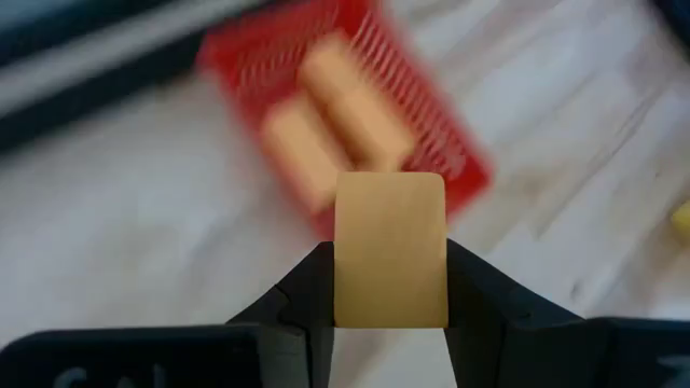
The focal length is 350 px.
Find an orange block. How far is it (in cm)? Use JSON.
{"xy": [390, 250], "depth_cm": 9.2}
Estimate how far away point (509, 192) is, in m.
0.285
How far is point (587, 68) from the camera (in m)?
0.344
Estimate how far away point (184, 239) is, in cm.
21.0
